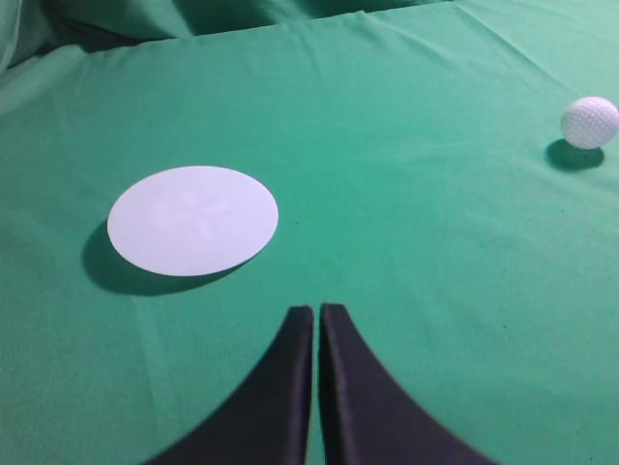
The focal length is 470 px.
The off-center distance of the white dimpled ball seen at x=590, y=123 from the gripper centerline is 206 mm to the right.
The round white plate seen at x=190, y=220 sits 237 mm from the gripper's fingertips.
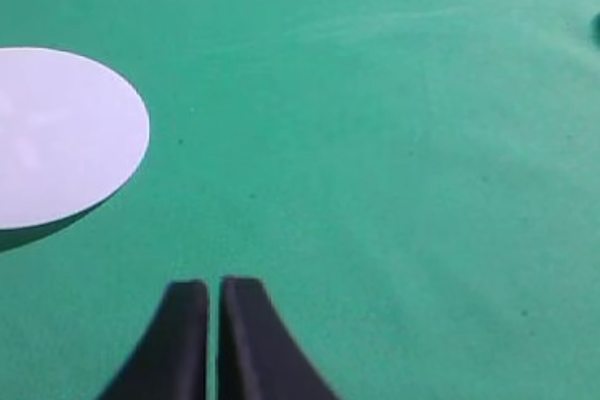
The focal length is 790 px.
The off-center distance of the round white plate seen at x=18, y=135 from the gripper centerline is 83 mm to the left.
